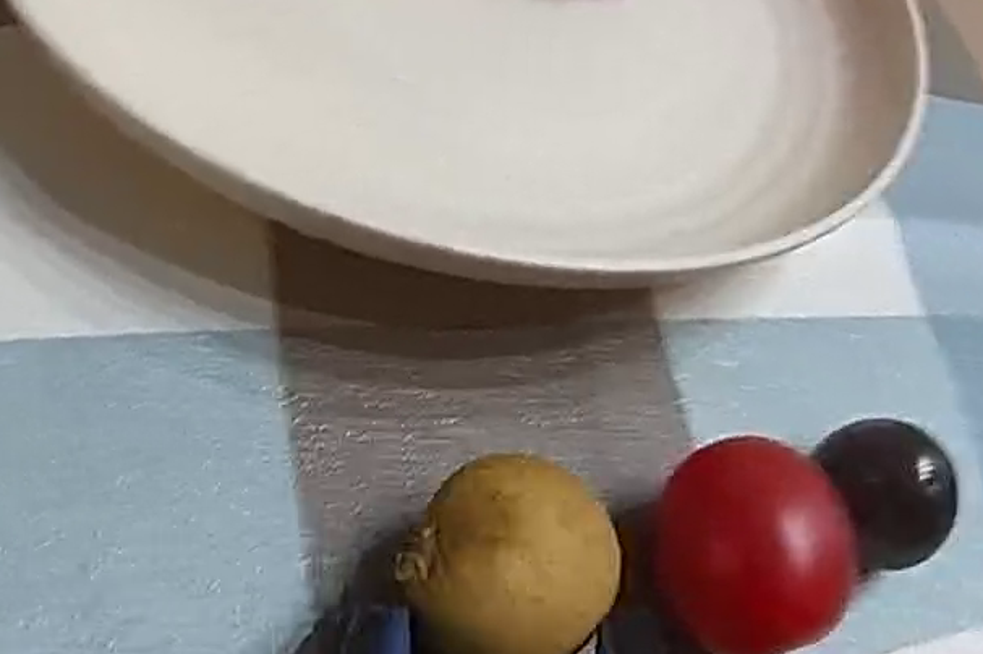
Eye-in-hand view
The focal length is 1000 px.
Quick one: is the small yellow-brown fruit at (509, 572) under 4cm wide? yes
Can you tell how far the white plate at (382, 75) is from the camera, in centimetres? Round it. 18cm from the camera.
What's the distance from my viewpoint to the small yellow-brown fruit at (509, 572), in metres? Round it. Close to 0.12m.
